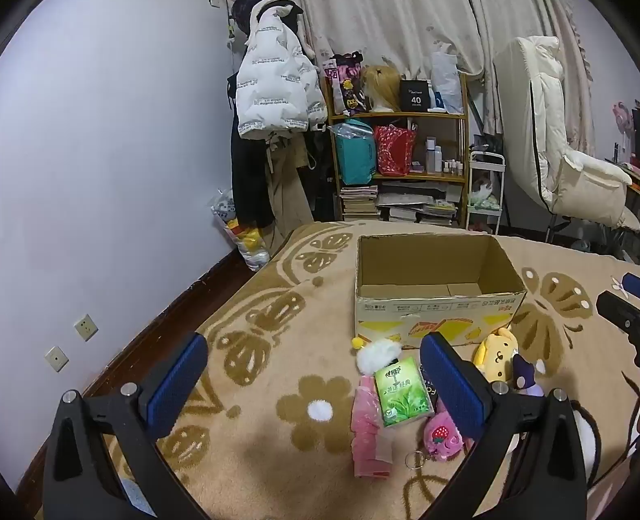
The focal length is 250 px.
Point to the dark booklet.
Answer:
(428, 382)

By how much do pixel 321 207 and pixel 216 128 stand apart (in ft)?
2.470

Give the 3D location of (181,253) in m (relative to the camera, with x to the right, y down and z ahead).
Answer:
(-0.689, -0.032, 1.120)

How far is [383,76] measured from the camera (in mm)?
953

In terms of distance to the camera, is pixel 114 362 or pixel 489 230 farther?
pixel 489 230

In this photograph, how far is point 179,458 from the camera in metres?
0.209

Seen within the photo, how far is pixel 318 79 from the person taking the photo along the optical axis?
994mm

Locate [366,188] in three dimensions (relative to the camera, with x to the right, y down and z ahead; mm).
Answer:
(242, -368, 1246)

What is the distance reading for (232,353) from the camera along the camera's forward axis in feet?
1.248

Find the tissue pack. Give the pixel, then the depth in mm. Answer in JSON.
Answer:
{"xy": [403, 392], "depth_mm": 242}

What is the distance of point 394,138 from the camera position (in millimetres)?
1082

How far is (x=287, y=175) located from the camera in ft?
3.998

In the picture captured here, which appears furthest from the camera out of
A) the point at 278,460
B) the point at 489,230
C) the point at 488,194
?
the point at 489,230

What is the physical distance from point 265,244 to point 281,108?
2.361 ft

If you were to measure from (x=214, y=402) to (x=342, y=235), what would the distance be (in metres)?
0.531

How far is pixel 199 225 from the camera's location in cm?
119.8

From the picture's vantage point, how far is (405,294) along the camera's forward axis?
434 mm

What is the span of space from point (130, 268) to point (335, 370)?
3.314 ft
